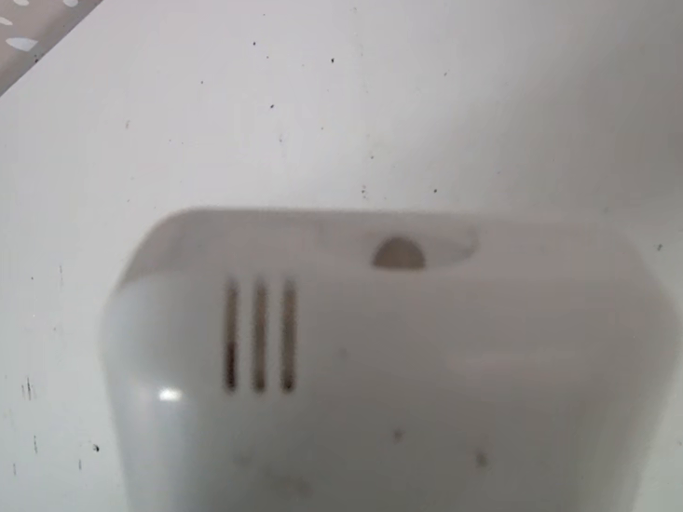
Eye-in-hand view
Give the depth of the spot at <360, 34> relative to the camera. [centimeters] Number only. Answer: 26.5
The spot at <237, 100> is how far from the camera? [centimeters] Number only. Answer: 31.6
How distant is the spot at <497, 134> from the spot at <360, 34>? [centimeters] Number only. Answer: 8.0
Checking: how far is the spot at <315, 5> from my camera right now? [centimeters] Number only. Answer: 28.2
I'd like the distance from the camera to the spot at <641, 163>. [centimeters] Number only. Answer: 18.8
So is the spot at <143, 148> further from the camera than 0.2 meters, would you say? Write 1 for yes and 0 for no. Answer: 1
